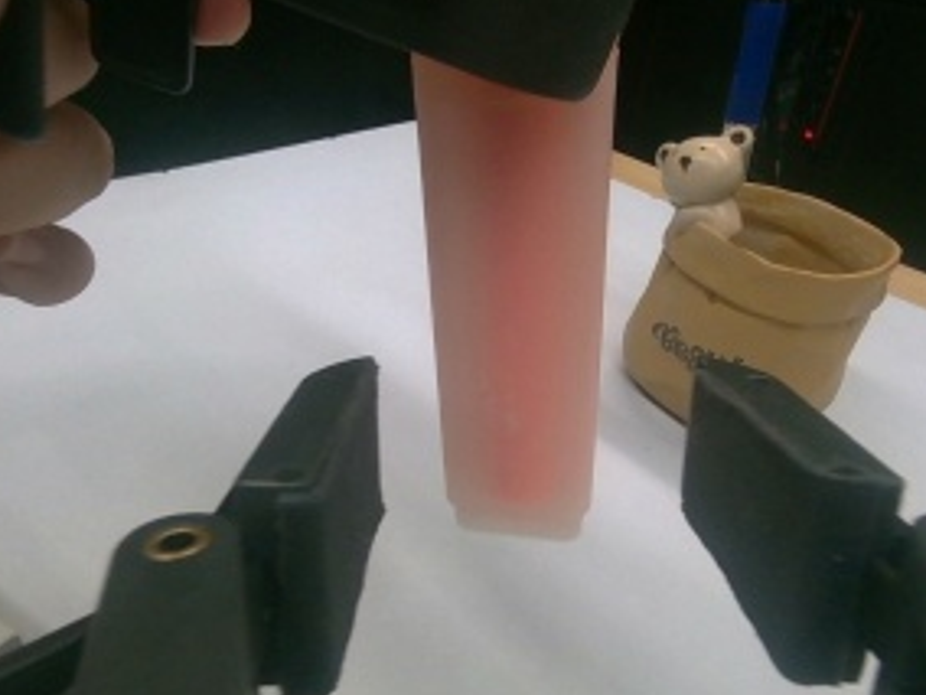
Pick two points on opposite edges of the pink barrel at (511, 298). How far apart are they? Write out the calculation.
Real span ≈ 2.3 cm
Edges: (432, 298), (601, 298)
Span in the image = 601 - 432 = 169 px
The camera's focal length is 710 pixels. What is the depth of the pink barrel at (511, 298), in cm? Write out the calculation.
Distance = focal length * real span / span in the image = 710 * 2.3 / 169 = 9.7 cm
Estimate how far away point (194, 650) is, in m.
0.049
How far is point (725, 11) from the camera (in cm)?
136.7
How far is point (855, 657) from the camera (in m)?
0.072
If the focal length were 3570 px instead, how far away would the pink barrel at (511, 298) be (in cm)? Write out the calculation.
Distance = focal length * real span / span in the image = 3570 * 2.3 / 169 = 48.6 cm
